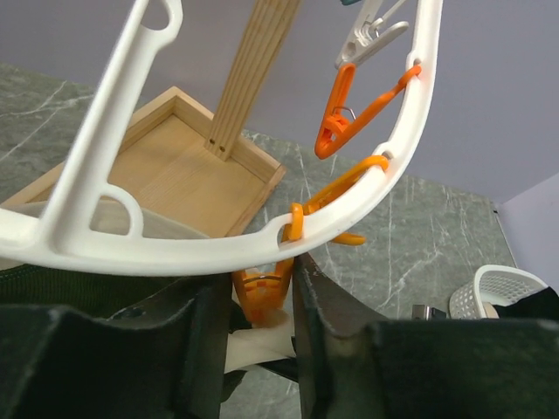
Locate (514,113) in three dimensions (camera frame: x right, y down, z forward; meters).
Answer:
(0.455, -0.188, 0.650)

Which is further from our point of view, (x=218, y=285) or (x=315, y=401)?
(x=218, y=285)

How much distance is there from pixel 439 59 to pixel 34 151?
62.7 cm

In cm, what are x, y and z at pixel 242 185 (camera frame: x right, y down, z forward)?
(-6.1, -4.5, 58.3)

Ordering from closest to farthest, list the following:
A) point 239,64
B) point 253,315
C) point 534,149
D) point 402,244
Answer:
point 253,315, point 239,64, point 402,244, point 534,149

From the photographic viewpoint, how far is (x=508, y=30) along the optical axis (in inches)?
19.93

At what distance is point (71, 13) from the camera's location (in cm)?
47.0

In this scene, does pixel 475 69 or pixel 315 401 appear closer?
pixel 315 401

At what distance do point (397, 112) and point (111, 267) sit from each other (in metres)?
0.64

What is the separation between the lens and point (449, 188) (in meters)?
0.85

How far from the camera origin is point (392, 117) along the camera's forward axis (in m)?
0.65

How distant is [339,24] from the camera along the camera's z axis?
0.49 metres

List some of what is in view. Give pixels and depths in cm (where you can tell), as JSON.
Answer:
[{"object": "orange clothespin", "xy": [262, 286], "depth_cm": 13.3}, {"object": "wooden tray", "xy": [188, 170], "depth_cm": 55.4}, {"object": "hanger", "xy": [175, 259]}]

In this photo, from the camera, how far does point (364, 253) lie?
0.63 m

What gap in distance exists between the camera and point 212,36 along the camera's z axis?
498mm

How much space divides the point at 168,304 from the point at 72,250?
2.9 centimetres

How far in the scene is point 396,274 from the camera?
2.094ft

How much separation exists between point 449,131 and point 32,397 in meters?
0.78
